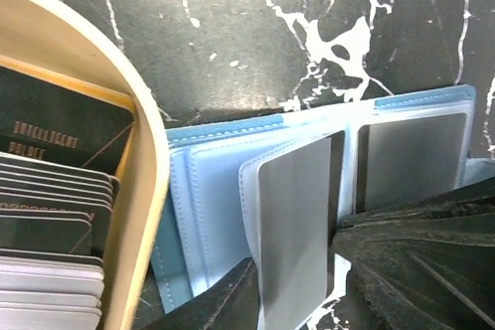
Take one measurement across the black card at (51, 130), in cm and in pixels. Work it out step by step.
Physical size: about 2.1 cm
Edge pixels: (42, 159), (66, 89)
Apparent size = sqrt((66 - 42)^2 + (159 - 89)^2) = 74 px
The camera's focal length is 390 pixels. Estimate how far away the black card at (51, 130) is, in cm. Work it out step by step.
Depth = focal length * physical size / apparent size = 390 * 2.1 / 74 = 11.1 cm
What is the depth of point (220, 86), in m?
0.137
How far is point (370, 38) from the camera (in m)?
0.154
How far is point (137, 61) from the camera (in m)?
0.122
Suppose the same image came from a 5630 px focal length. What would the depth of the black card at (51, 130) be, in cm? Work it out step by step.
Depth = focal length * physical size / apparent size = 5630 * 2.1 / 74 = 159.8 cm
